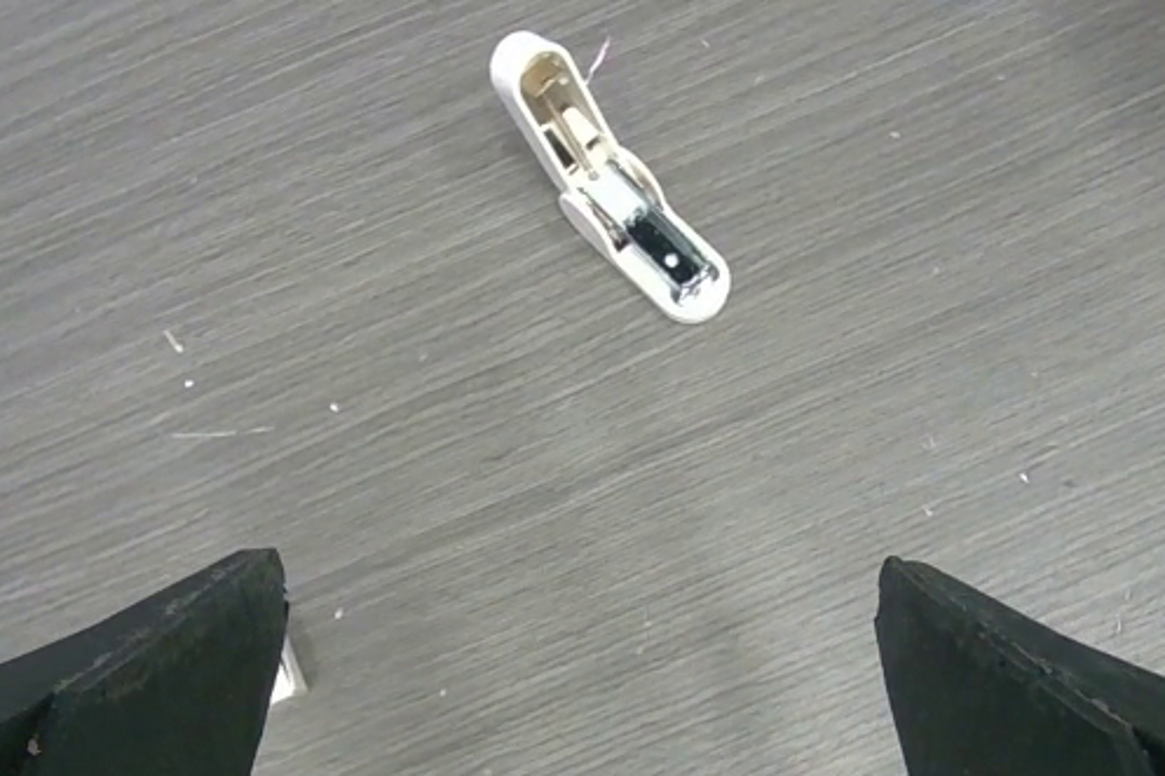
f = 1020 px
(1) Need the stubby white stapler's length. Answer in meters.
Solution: 0.113 meters.
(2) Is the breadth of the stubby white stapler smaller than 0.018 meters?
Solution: Nope.
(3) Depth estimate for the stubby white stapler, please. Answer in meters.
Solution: 0.348 meters.
